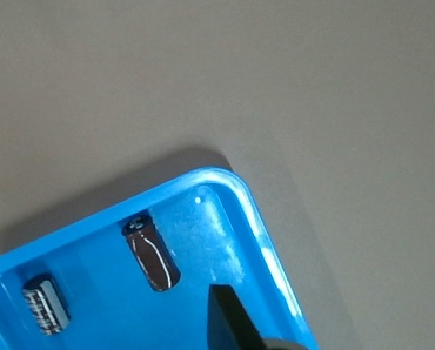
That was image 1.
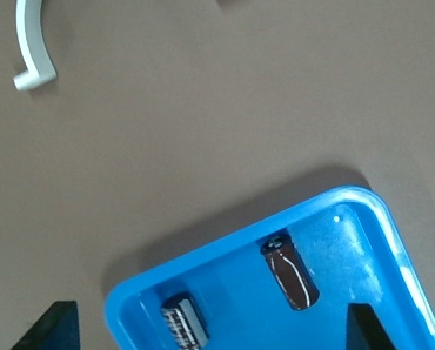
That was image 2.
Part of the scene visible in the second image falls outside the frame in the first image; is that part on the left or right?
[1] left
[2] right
1

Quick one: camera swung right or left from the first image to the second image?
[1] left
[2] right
1

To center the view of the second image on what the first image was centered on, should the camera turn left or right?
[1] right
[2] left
1

